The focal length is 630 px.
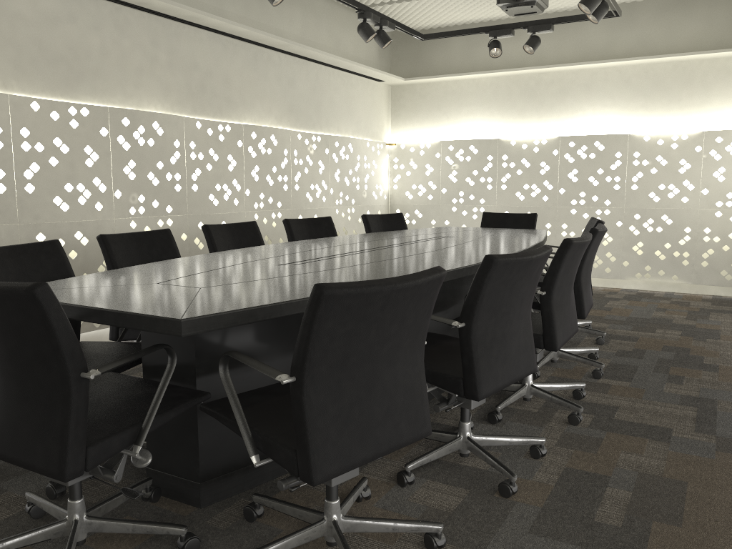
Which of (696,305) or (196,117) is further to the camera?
(696,305)

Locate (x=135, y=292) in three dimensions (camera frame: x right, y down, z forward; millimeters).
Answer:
(-646, 51, 1777)

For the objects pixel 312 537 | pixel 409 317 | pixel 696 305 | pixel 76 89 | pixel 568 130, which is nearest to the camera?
pixel 409 317

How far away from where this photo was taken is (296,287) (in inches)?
73.4

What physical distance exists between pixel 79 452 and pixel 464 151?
5.47 m

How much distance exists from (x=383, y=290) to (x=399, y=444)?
0.43 m

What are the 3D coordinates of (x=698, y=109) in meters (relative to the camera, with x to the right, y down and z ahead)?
(2.86, -1.42, 5.45)

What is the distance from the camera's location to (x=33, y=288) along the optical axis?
50.8 inches

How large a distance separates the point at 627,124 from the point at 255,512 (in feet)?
17.0

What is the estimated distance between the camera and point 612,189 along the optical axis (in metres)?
5.75

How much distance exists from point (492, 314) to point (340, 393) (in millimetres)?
702

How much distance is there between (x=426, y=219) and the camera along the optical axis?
263 inches

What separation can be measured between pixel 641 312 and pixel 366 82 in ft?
11.3

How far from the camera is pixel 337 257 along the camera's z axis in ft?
8.71

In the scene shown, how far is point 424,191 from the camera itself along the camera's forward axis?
6799 millimetres

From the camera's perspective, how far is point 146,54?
399cm

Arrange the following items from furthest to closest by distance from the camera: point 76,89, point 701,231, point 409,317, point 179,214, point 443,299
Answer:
point 701,231, point 179,214, point 76,89, point 443,299, point 409,317

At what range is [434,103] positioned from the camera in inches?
261

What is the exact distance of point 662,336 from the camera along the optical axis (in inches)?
160

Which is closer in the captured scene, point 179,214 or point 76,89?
point 76,89

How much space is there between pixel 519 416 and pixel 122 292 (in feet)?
5.49

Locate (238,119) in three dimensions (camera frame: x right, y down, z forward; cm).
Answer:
(-96, -116, 476)

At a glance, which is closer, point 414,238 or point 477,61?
point 414,238
